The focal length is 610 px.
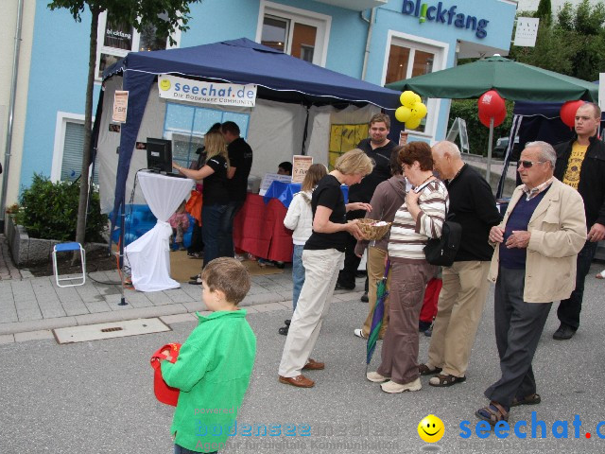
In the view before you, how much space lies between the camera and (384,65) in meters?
13.1

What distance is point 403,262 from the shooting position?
4206 mm

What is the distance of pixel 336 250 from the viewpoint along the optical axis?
4518 millimetres

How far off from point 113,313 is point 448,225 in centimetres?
354

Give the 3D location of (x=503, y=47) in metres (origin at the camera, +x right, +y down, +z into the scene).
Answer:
(4.70, -4.20, 14.33)

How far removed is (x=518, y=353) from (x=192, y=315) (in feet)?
11.0

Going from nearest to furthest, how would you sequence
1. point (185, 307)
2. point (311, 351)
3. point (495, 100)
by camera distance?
point (311, 351)
point (185, 307)
point (495, 100)

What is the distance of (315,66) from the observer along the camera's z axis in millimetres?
8361

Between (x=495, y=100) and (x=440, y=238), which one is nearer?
(x=440, y=238)

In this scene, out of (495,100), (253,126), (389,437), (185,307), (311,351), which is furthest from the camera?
(253,126)

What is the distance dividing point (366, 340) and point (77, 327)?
267cm

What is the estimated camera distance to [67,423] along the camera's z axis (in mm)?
3742

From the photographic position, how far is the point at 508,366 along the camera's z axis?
3.89 meters

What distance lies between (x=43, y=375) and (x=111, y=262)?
360 cm

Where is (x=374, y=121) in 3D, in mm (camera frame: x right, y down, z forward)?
(788, -1150, 6660)

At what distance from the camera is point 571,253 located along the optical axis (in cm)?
375

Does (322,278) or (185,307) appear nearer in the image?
(322,278)

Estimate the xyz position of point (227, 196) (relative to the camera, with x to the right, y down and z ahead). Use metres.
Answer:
(-0.85, -0.35, 6.89)

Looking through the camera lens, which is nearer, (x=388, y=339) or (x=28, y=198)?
(x=388, y=339)

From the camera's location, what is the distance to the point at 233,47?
306 inches

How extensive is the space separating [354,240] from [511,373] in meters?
3.49

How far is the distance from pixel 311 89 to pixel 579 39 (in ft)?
83.2

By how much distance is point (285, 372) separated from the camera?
177 inches
